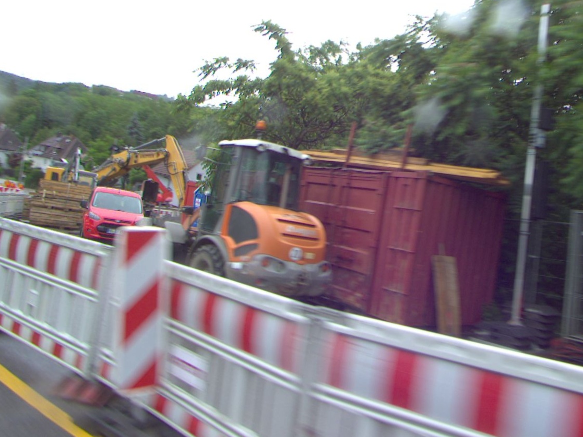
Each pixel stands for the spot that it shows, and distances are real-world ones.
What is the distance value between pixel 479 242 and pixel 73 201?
18.4 metres

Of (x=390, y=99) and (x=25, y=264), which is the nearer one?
(x=25, y=264)

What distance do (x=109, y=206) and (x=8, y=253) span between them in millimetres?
13925

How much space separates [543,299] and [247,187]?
17.9ft

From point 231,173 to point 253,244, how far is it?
4.41 feet

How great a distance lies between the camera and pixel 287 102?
53.1 ft

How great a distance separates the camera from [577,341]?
23.6 ft

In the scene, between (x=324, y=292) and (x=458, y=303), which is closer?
(x=458, y=303)

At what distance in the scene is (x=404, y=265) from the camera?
7.53 metres

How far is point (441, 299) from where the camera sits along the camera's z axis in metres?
7.48

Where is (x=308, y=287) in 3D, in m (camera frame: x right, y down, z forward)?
(0.26, 0.99, 7.74)

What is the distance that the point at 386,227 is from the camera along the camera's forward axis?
26.0ft

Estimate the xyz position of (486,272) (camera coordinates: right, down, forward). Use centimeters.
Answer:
(330, 90, 838)

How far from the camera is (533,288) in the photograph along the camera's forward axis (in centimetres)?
991

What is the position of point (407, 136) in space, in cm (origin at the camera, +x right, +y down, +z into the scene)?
(196, -133, 848)

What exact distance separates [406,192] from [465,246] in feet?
4.64

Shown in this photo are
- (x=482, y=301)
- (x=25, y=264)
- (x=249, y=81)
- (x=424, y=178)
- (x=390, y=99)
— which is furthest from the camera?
(x=249, y=81)

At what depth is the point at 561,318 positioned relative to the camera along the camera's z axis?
8.00m

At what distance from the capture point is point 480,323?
8.41 m

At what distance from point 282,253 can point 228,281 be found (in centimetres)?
90

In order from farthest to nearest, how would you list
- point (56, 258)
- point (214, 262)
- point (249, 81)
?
point (249, 81)
point (214, 262)
point (56, 258)

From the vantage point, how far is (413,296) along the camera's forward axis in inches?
295
